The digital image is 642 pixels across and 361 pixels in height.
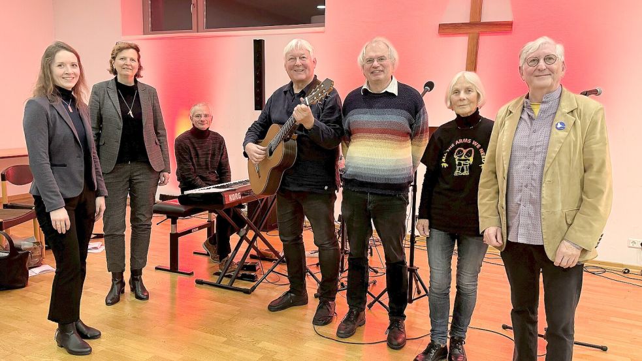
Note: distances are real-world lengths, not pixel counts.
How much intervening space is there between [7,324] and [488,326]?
9.31ft

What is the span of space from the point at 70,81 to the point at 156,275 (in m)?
1.84

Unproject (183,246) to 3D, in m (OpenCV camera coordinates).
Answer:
(-1.30, 0.62, 4.59)

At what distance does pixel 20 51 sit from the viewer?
6.57m

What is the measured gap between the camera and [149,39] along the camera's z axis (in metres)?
6.25

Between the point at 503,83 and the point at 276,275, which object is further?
the point at 503,83

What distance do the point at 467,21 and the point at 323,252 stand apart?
9.68 feet

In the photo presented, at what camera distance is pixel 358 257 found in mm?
2652

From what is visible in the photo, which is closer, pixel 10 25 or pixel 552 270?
pixel 552 270

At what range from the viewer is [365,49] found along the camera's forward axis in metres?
2.45

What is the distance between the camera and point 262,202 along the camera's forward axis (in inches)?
154

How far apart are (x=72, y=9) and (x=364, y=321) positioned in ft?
20.5

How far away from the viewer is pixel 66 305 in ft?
7.91

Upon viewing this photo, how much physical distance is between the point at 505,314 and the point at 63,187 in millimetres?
2673

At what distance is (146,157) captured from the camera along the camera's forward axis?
317cm

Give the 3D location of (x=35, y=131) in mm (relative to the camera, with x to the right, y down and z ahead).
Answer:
(-1307, -224, 2225)

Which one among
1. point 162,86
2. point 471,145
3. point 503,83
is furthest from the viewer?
point 162,86

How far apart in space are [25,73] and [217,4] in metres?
2.92

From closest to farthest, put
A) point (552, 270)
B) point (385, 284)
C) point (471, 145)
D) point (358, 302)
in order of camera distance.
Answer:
1. point (552, 270)
2. point (471, 145)
3. point (358, 302)
4. point (385, 284)

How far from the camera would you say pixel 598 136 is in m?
1.64

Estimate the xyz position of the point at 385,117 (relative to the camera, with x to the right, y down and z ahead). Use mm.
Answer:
(319, -316, 2422)

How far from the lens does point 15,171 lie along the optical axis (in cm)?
432

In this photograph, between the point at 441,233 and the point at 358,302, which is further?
the point at 358,302
